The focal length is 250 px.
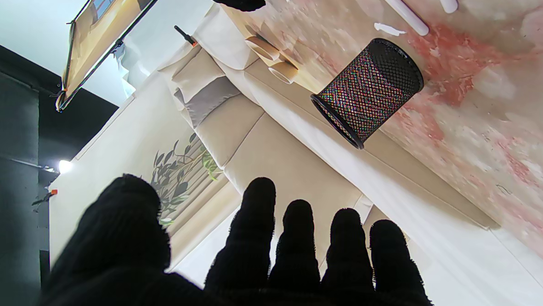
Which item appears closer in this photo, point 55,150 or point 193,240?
point 193,240

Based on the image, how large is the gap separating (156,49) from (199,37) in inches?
69.77

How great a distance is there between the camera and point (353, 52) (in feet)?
1.173

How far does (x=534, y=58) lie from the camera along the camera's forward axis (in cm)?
14.4

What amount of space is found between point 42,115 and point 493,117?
181.61 inches

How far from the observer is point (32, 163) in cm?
300.9

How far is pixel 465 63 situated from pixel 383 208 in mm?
366

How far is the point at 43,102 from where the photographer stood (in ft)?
11.719

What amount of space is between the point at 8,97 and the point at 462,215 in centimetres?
464.1

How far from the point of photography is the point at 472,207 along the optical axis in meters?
0.445

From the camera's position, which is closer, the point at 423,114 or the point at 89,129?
the point at 423,114

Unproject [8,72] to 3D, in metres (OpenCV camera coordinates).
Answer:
(-3.457, -1.050, 3.387)

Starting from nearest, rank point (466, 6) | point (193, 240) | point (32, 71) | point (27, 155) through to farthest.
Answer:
point (466, 6), point (193, 240), point (27, 155), point (32, 71)

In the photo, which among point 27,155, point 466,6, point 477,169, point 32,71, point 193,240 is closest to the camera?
point 466,6

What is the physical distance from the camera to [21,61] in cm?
346.3

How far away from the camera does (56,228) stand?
98.0 centimetres

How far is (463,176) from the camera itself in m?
0.384

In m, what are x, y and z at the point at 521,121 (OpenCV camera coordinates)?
(0.203, -0.026, 0.193)

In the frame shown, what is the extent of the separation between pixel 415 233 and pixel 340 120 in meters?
0.332

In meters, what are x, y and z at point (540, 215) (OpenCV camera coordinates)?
(0.322, 0.075, 0.281)

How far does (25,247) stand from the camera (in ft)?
8.192

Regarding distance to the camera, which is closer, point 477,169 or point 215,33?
point 477,169

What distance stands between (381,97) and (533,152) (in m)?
0.143
